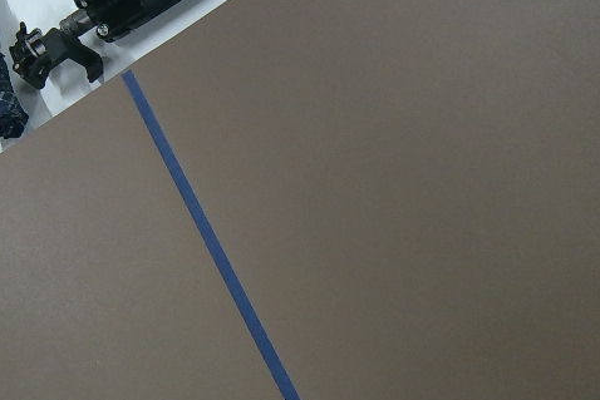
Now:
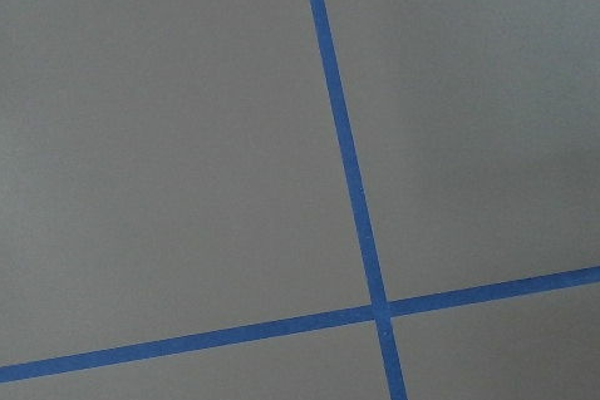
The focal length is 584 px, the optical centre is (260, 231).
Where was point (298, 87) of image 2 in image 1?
[225, 335]
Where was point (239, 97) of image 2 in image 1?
[177, 362]
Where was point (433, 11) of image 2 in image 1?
[322, 219]
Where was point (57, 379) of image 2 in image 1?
out of view
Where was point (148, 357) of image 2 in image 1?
out of view
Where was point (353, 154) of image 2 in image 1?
[294, 386]
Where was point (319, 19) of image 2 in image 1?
[223, 263]
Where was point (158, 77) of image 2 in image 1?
[105, 365]
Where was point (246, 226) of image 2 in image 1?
out of view
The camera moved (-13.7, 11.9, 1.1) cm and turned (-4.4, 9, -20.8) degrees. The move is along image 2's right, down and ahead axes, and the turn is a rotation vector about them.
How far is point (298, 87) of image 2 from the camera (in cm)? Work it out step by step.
In image 1: (225, 335)
Lens distortion: small
Without the rotation = (225, 335) rotated by (4.4, -9, 20.8) degrees = (107, 256)
Shift in x = 107 - 298 = -191 px
Pixels from centre = 107 - 260 = -153 px
Depth = (focal length * move right - pixels from centre * move ahead) / shift = (584 * (-13.7) - (-153) * 1.1) / (-191) = (-8000.8 - (-168.3)) / (-191) = -7832.5 / (-191) = 41.0 cm
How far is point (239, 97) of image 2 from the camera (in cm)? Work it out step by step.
In image 1: (177, 362)
Lens distortion: small
Without the rotation = (177, 362) rotated by (4.4, -9, 20.8) degrees = (49, 265)
Shift in x = 49 - 239 = -190 px
Pixels from centre = 49 - 260 = -211 px
Depth = (focal length * move right - pixels from centre * move ahead) / shift = (584 * (-13.7) - (-211) * 1.1) / (-190) = (-8000.8 - (-232.1)) / (-190) = -7768.7 / (-190) = 40.9 cm
